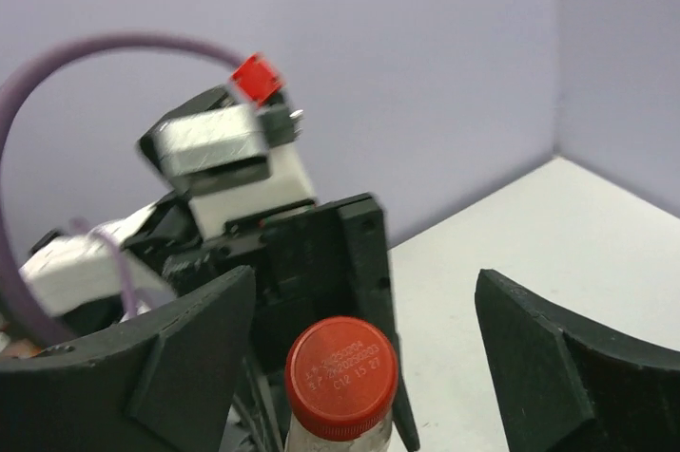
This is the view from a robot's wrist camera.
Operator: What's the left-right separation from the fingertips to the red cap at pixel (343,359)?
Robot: 0.7 cm left
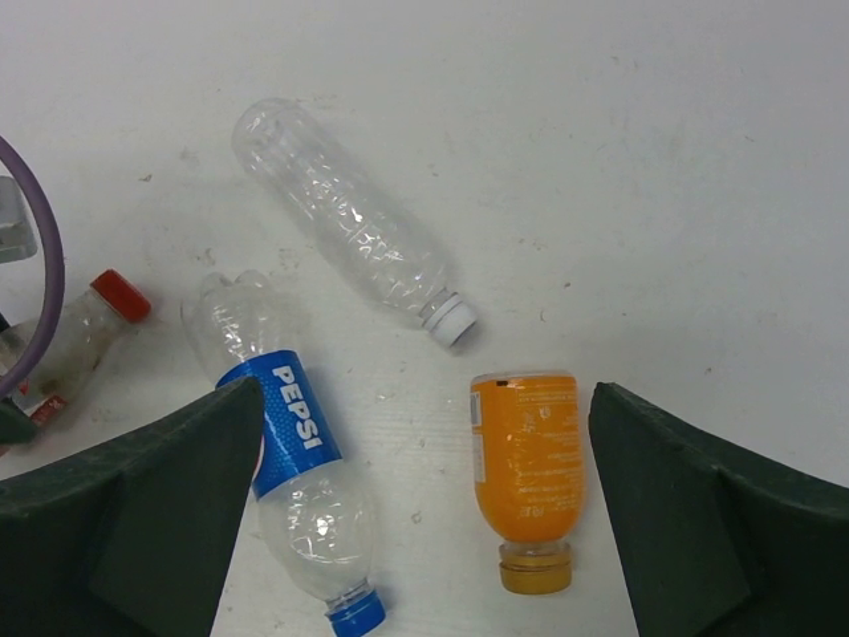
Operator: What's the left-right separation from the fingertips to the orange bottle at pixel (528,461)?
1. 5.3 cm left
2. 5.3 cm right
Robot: 2
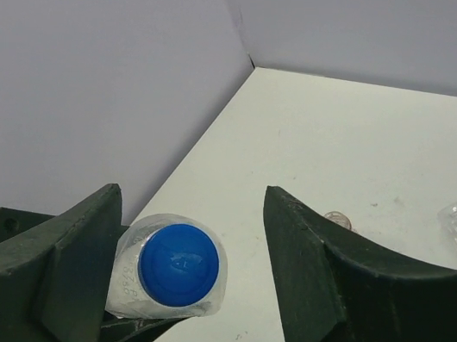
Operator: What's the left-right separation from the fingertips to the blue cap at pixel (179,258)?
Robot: 0.4 cm left
